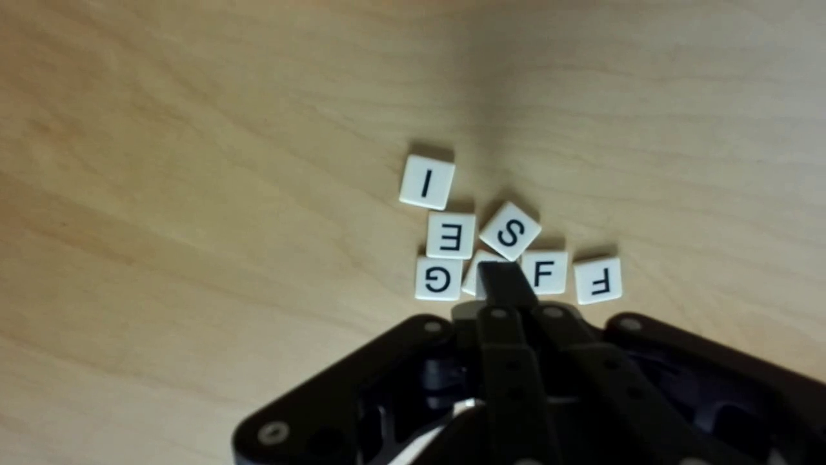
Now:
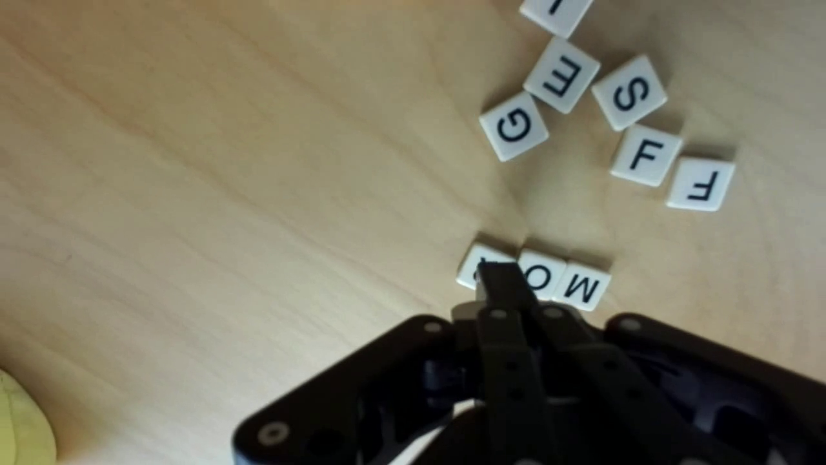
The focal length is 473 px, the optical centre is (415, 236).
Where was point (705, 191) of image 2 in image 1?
[604, 285]
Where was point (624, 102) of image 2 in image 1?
[509, 241]
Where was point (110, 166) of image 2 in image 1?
[111, 409]
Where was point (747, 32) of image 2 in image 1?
[583, 162]
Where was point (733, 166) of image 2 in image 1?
[618, 259]
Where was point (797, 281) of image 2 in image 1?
[719, 328]
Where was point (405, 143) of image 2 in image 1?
[346, 320]
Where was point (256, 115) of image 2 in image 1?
[219, 335]
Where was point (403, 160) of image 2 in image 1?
[349, 333]
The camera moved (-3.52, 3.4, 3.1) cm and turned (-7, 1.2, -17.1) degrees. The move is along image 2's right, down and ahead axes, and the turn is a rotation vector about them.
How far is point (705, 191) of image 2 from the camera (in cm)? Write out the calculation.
Match in image 1: (604, 285)
Lens distortion: small
Without the rotation = (604, 285) rotated by (7, -1.2, 17.1) degrees = (577, 279)
Parallax in x = 577 - 705 = -128 px
Pixels from centre = 577 - 415 = 162 px
Depth = (focal length × move right - pixels from centre × move ahead) / parallax = (473 × (-3.52) - 162 × 3.1) / (-128) = (-1664.96 - 502.2) / (-128) = -2167.16 / (-128) = 16.9 cm
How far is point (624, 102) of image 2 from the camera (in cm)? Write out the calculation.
Match in image 1: (509, 241)
Lens distortion: small
Without the rotation = (509, 241) rotated by (7, -1.2, 17.1) degrees = (502, 210)
Parallax in x = 502 - 624 = -122 px
Pixels from centre = 502 - 415 = 87 px
Depth = (focal length × move right - pixels from centre × move ahead) / parallax = (473 × (-3.52) - 87 × 3.1) / (-122) = (-1664.96 - 269.7) / (-122) = -1934.66 / (-122) = 15.9 cm
